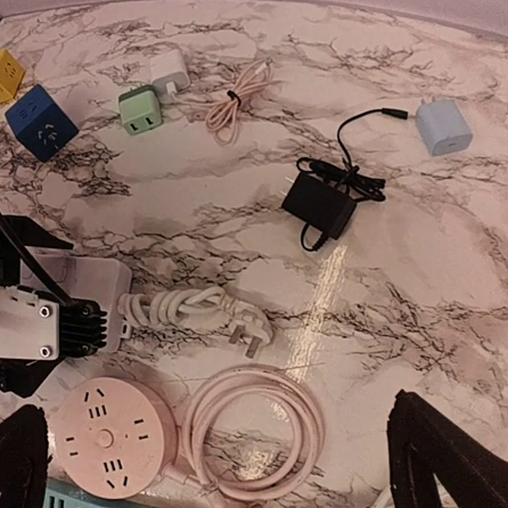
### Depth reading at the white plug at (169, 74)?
approximately 408 mm

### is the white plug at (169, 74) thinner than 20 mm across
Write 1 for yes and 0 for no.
0

